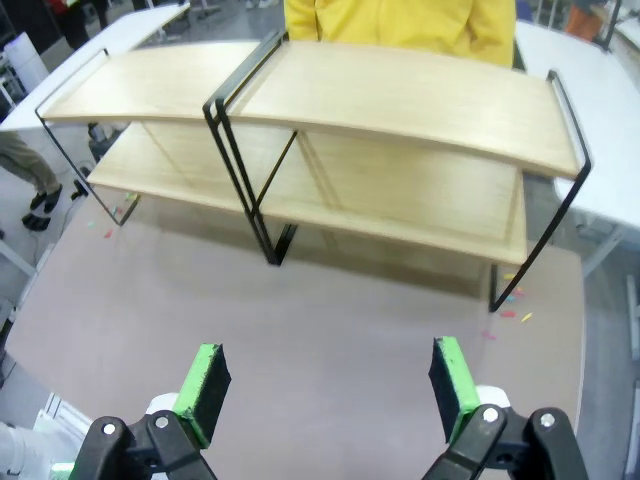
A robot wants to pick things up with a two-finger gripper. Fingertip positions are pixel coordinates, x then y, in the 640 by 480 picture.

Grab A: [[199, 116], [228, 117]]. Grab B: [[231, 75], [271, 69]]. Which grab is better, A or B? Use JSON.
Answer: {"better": "B", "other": "slips"}

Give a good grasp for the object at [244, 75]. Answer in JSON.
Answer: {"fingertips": [[242, 57], [277, 66]]}

